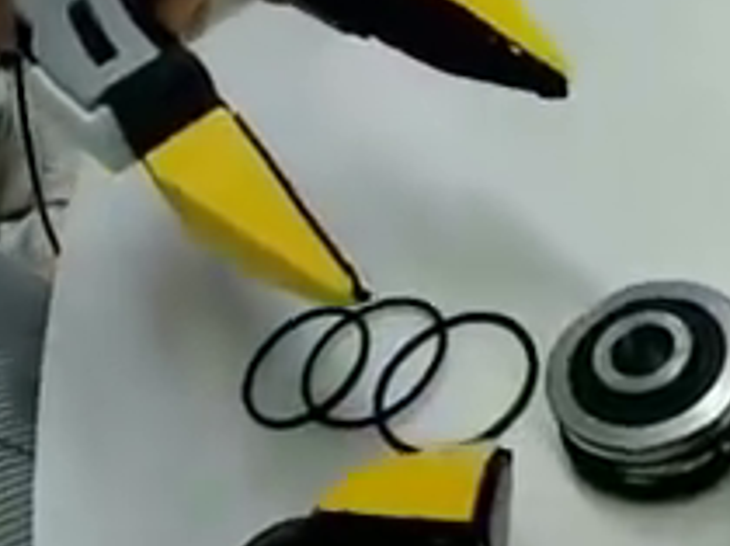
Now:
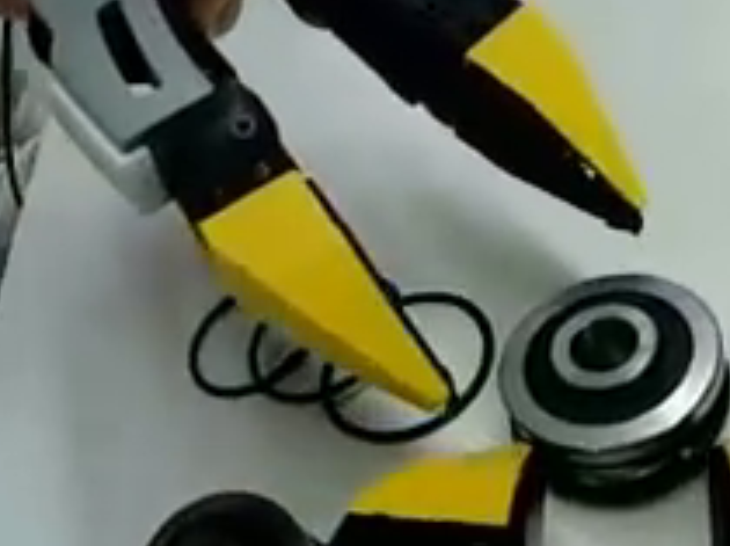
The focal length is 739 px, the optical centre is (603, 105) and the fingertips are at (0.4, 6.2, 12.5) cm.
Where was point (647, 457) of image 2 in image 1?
[685, 455]
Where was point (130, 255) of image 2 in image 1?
[174, 291]
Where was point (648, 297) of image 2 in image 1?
[681, 302]
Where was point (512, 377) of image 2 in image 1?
[558, 387]
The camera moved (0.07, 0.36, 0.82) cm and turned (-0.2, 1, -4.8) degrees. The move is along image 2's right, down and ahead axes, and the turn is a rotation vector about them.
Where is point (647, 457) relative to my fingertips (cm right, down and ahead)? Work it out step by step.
In image 1: (685, 455)
Lens distortion: too large to triangulate
Depth by eye ≈ 11.6 cm
Right of the camera ≈ 0.8 cm
Down from the camera ≈ 6.0 cm
Offset = (right, down, depth) - fingertips = (0.8, 6.0, 11.6) - (0.4, 6.2, 12.5) = (0.4, -0.2, -0.9) cm
Between the fingers? yes
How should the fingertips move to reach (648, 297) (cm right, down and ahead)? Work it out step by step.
In image 1: (681, 302)
Lens distortion: small
With the camera's turn undone = (681, 302) rotated by (0.2, -1, 4.8) degrees = (651, 304)
Shift in y = 304 - 297 = 7 px, too small to triangulate
Depth by eye ≈ 13.8 cm
Right of the camera = (x - centre x) × depth / focal length = (648 - 603) × 13.8 / 739 = 0.8 cm
Down from the camera = (y - centre y) × depth / focal length = (297 - 105) × 13.8 / 739 = 3.6 cm
Offset = (right, down, depth) - fingertips = (0.8, 3.6, 13.8) - (0.4, 6.2, 12.5) = (0.4, -2.6, 1.3) cm
Between the fingers? no
